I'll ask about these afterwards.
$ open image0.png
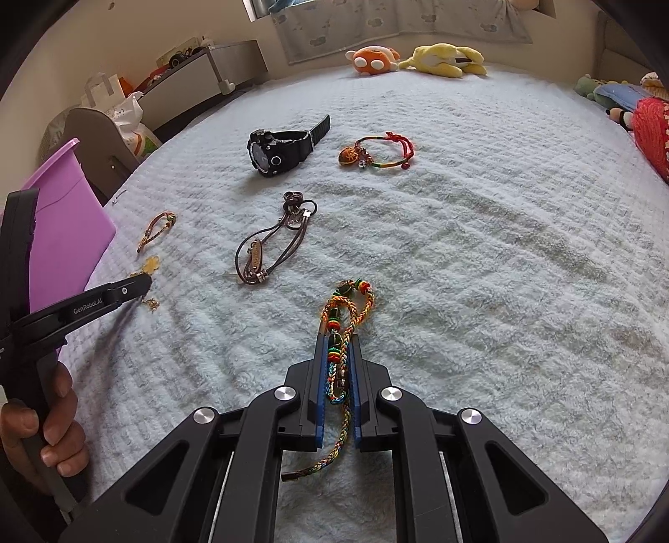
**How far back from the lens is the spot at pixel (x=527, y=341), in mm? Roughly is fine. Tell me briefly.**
The camera is 96 millimeters from the spot at pixel (x=527, y=341).

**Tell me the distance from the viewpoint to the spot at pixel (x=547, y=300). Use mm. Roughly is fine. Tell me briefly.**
It's 104 millimeters away.

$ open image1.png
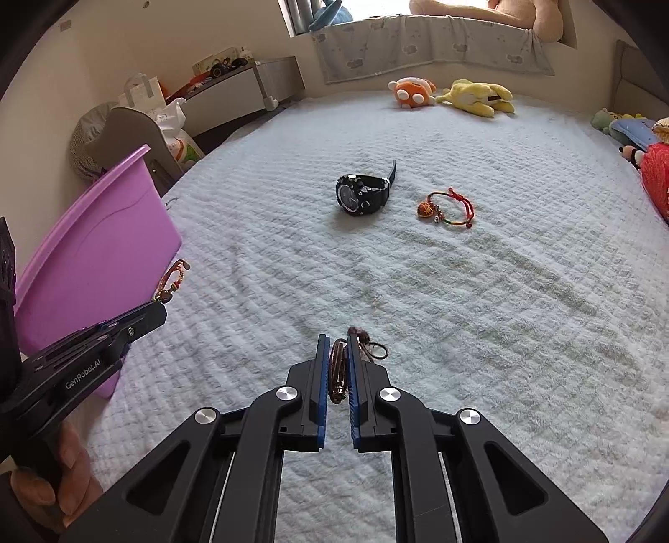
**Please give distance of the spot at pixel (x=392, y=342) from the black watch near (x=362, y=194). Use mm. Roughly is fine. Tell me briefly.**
My estimate is 185 millimeters.

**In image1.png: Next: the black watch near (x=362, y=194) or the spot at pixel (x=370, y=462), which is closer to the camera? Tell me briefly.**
Closer: the spot at pixel (x=370, y=462)

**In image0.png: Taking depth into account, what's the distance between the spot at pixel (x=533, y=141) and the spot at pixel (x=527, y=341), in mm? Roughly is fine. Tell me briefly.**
Somewhere around 276 millimeters.

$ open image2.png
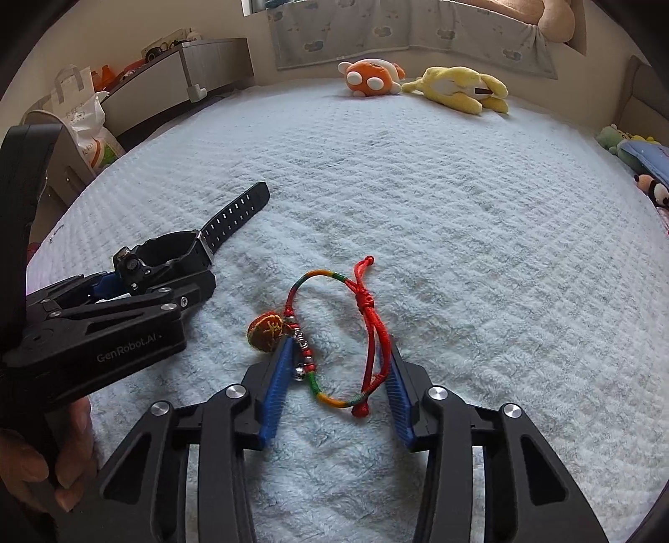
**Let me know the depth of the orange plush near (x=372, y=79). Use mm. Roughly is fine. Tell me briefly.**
Approximately 426 millimeters.

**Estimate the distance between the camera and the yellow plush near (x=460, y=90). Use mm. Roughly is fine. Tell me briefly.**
371 millimeters.

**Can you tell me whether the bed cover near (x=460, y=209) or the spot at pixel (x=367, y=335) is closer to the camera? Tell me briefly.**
The spot at pixel (x=367, y=335), it seems.

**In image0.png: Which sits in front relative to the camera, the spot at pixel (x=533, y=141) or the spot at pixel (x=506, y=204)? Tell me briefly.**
Should be the spot at pixel (x=506, y=204).

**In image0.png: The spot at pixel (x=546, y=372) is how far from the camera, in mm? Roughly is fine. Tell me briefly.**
I'd estimate 84 millimeters.

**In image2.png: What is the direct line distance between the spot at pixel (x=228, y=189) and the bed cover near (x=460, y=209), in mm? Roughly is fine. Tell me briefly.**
It comes to 209 millimeters.

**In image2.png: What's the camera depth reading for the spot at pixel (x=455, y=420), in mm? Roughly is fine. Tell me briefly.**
I'd say 61 millimeters.

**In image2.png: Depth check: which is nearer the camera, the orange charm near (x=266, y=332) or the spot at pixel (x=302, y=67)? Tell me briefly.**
That would be the orange charm near (x=266, y=332).

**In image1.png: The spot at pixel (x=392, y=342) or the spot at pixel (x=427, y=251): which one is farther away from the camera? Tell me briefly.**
Looks like the spot at pixel (x=427, y=251).

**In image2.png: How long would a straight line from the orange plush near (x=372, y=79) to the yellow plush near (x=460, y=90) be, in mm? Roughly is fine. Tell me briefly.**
It comes to 192 millimeters.

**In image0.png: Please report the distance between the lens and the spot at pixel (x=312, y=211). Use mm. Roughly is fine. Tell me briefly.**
I'd say 183 millimeters.

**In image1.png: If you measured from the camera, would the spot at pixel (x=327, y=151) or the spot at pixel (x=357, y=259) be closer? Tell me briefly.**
The spot at pixel (x=357, y=259) is closest.

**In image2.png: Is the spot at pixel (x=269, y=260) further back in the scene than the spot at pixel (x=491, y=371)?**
yes

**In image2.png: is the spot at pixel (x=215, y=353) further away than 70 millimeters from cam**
yes

